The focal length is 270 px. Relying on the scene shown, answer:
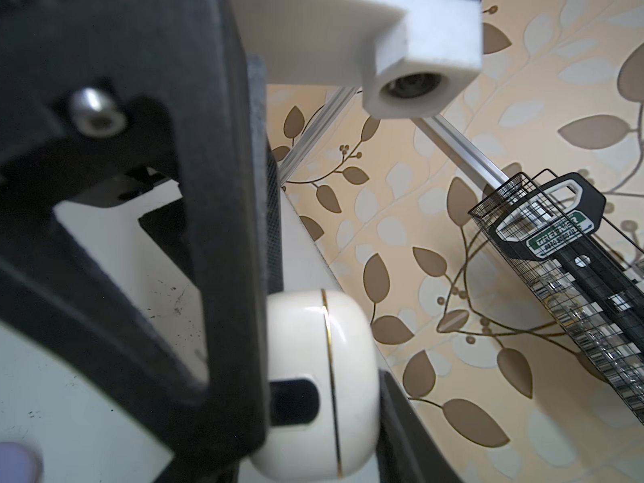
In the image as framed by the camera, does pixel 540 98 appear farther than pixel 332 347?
Yes

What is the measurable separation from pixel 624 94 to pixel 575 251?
0.319 meters

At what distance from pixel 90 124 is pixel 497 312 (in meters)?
0.670

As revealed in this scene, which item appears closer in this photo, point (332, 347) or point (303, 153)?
point (332, 347)

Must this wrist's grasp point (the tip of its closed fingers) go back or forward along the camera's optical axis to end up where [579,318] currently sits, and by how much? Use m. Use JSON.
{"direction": "forward", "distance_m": 0.287}

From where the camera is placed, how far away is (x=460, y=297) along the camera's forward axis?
1.981 ft

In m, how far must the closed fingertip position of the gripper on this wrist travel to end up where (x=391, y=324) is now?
0.625

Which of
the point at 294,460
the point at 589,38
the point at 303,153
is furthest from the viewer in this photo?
the point at 303,153

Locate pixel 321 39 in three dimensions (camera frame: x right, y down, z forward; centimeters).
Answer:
(0.0, -6.0, 8.4)

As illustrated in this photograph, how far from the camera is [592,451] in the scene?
19.30 inches

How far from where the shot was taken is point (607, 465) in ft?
1.574

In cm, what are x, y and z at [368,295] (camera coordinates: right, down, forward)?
(11.9, 13.0, 71.2)

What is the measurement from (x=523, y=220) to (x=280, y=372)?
0.471 m

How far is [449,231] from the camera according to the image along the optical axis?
62.2cm

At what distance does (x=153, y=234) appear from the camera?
11.9cm

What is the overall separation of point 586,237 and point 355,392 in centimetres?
45.5

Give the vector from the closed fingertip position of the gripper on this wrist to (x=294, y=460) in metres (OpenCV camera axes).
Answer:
(-0.001, 0.009, -0.019)

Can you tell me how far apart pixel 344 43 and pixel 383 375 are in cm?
10.1

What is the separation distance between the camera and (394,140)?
0.699m

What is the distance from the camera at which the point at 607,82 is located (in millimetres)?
500

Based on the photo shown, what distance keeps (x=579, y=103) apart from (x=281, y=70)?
0.666 m

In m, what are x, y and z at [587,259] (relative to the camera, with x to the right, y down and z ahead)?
(0.353, 0.021, 0.383)

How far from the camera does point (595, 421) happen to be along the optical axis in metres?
0.489

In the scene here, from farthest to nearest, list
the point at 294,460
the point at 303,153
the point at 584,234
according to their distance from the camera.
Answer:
the point at 303,153 > the point at 584,234 > the point at 294,460

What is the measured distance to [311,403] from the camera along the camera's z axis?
7.8 centimetres

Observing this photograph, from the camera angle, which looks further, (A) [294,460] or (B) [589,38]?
(B) [589,38]

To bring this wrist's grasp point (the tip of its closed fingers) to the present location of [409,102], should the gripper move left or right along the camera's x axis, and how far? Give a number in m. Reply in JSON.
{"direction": "right", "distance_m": 0.039}
